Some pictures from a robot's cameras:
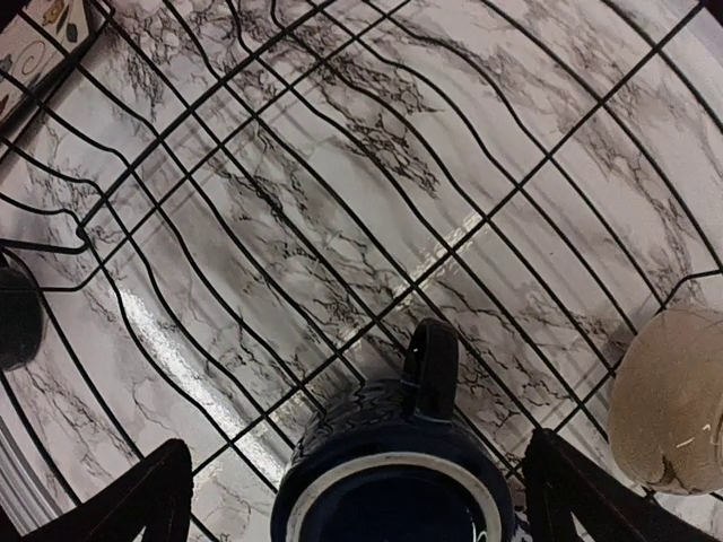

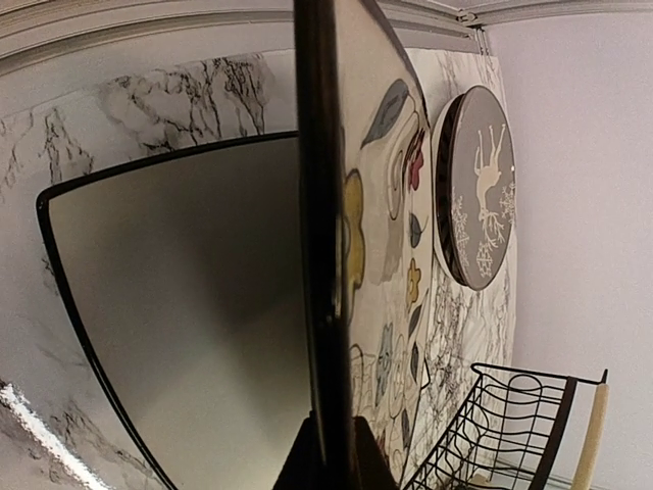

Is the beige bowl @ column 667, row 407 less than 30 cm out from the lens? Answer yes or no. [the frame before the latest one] Yes
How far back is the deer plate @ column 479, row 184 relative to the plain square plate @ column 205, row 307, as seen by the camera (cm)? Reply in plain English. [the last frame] Roughly 20.2 cm.
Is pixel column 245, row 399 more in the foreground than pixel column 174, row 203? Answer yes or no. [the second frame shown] No
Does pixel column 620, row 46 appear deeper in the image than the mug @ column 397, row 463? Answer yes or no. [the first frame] Yes
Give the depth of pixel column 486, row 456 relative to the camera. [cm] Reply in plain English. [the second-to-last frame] Approximately 10.9 cm.
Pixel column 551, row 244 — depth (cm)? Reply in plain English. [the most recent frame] 54.9 cm or so.
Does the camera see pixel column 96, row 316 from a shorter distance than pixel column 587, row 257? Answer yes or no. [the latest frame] Yes
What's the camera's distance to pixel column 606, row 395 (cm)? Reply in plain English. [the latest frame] 28.6 cm or so.
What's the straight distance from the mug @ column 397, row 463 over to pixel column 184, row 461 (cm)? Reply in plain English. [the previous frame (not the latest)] I'd say 6.1 cm.
